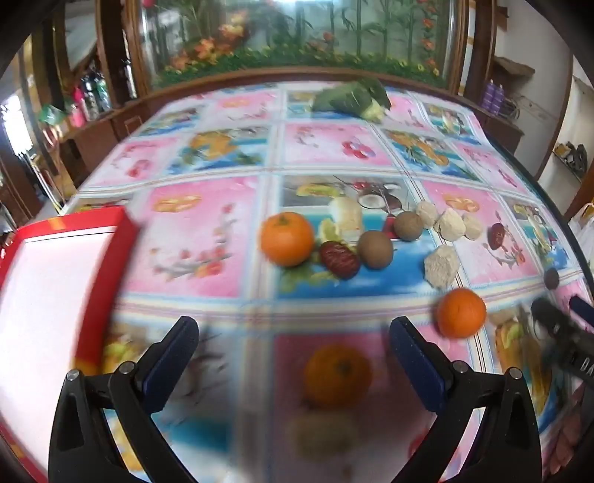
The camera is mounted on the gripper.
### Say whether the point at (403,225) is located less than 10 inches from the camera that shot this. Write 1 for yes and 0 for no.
1

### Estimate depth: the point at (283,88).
Around 38.8 centimetres.

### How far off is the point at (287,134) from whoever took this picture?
It's about 27.9 centimetres away.

